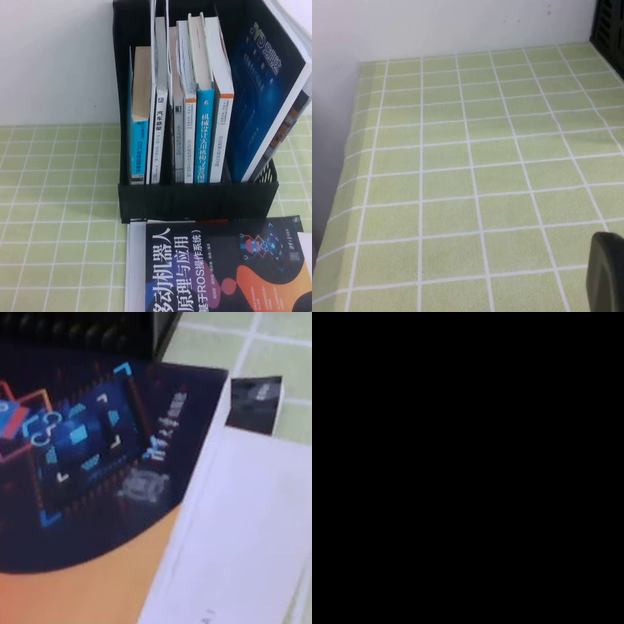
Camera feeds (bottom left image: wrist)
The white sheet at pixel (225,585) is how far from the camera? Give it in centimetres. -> about 28.8 cm
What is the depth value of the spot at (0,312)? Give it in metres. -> about 0.370 m
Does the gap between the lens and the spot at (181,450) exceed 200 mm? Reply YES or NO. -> YES
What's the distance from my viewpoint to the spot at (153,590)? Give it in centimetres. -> about 27.5 cm
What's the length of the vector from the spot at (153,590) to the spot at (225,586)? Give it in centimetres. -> about 2.5 cm
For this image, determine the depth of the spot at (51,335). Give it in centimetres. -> about 36.8 cm
